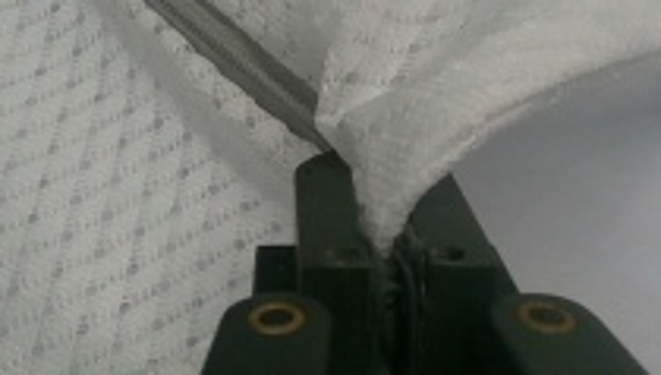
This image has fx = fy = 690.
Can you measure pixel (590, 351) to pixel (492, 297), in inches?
0.5in
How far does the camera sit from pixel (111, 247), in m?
0.130m
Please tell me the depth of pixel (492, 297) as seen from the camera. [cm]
7.7cm
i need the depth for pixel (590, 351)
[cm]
6.7cm
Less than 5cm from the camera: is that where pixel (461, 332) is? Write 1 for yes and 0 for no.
0
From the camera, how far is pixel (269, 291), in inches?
3.3in
